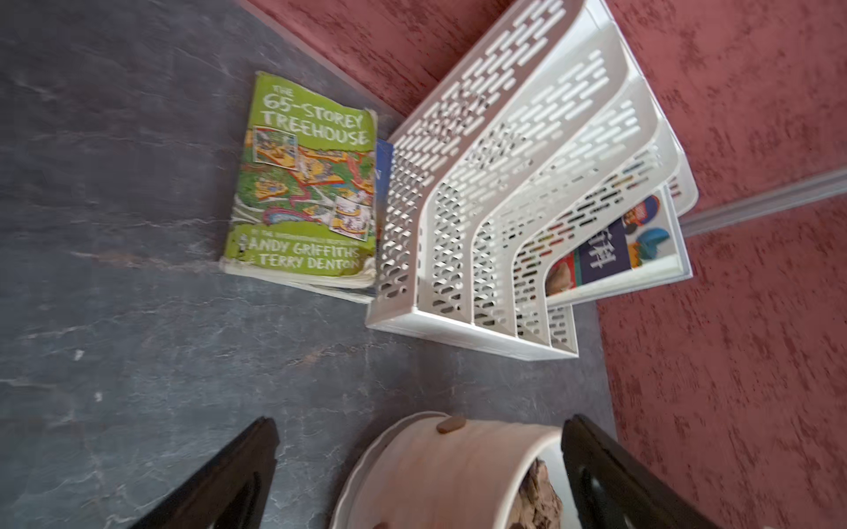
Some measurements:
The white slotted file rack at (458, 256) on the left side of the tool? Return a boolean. False
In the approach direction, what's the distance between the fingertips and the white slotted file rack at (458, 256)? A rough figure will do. Roughly 27 cm
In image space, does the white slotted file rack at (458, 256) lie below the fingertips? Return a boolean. False
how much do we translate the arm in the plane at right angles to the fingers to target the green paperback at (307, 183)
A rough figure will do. Left 11 cm, up 2 cm
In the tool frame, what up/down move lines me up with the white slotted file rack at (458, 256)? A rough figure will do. Down 7 cm
